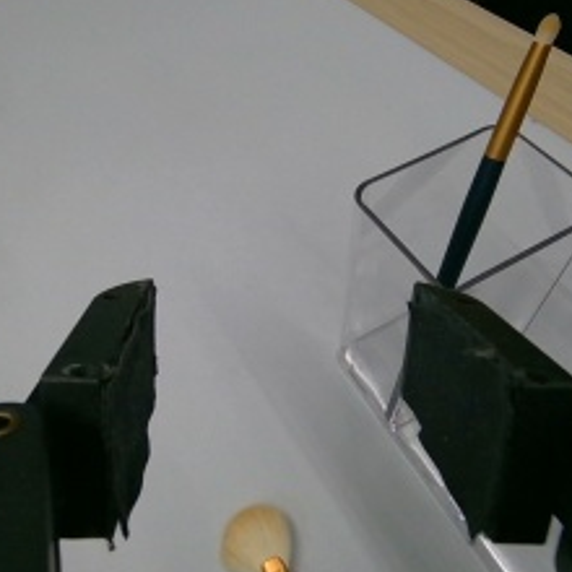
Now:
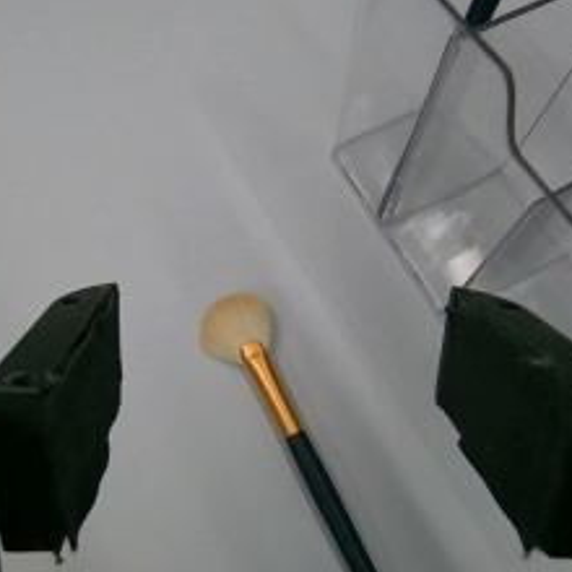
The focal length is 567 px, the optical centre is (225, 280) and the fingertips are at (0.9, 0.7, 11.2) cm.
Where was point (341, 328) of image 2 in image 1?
[361, 540]
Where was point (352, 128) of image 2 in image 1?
[355, 329]
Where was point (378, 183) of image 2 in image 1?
[385, 382]
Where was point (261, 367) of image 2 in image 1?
out of view
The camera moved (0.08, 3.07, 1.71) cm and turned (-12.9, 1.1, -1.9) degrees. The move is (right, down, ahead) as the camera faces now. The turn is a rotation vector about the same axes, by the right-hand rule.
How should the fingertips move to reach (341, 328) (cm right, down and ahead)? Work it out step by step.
Same point in image 1: (361, 540)
Lens distortion: small
With the camera's turn undone = (361, 540) rotated by (12.9, -1.1, 1.9) degrees = (334, 401)
Disparity in y = 401 - 328 = 73 px
Pixels from centre = 401 - 280 = 121 px
Depth = (focal length * move down - pixels from centre * move ahead) / disparity = (567 * 3.07 - 121 * 1.71) / 73 = (1740.69 - 206.91) / 73 = 1533.78 / 73 = 21.0 cm
Right of the camera = (x - centre x) * depth / focal length = (341 - 225) * 21.0 / 567 = 4.3 cm
Down from the camera = (y - centre y) * depth / focal length = (328 - 280) * 21.0 / 567 = 1.8 cm
From the fingertips = (right, down, depth) - fingertips = (4.3, 1.8, 21.0) - (0.9, 0.7, 11.2) = (3.4, 1.1, 9.8) cm
Would closing now pinch that exact spot? no
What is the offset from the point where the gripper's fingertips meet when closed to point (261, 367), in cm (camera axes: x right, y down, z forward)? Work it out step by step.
Same point in image 1: out of view, so can't triangulate
Depth ≈ 19.9 cm
Right of the camera = (x - centre x) * depth / focal length = (261 - 225) * 19.9 / 567 = 1.3 cm
Down from the camera = (y - centre y) * depth / focal length = (367 - 280) * 19.9 / 567 = 3.1 cm
From the fingertips = (right, down, depth) - fingertips = (1.3, 3.1, 19.9) - (0.9, 0.7, 11.2) = (0.4, 2.4, 8.7) cm
Would closing now pinch that exact spot? no
